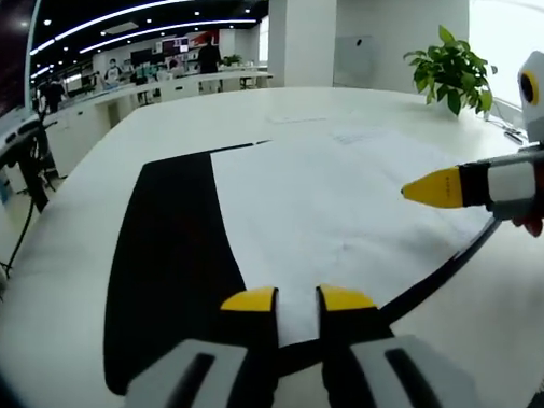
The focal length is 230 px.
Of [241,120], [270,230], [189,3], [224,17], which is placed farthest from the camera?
[224,17]

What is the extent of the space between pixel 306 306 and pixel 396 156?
0.256 m

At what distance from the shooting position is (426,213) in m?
0.182

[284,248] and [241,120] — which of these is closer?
[284,248]

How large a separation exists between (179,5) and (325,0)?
13.758 ft

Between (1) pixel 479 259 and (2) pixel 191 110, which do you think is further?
(2) pixel 191 110

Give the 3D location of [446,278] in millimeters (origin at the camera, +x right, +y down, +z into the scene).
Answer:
(133, 63, 132)

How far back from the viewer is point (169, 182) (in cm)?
26.8

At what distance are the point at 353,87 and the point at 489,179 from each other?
3625 millimetres

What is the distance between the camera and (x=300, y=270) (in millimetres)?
154

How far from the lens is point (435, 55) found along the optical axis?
561 millimetres

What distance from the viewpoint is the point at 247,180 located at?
261 millimetres

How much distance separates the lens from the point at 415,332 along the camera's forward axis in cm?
10.5

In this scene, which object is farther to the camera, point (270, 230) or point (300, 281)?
point (270, 230)

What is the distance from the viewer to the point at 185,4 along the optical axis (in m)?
3.683

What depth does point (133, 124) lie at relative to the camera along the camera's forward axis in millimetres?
558

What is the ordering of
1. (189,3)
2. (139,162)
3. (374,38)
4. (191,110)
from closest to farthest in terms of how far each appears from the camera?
(139,162) → (191,110) → (374,38) → (189,3)

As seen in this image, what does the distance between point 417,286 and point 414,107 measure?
2.908 ft

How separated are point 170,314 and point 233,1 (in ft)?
21.509

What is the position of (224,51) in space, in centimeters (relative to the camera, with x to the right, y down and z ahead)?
(-153.9, -443.8, 549.6)

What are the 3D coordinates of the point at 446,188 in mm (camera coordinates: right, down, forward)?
(110, -7, 113)

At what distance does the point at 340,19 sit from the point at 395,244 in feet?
13.998

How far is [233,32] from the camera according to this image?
5.231 meters
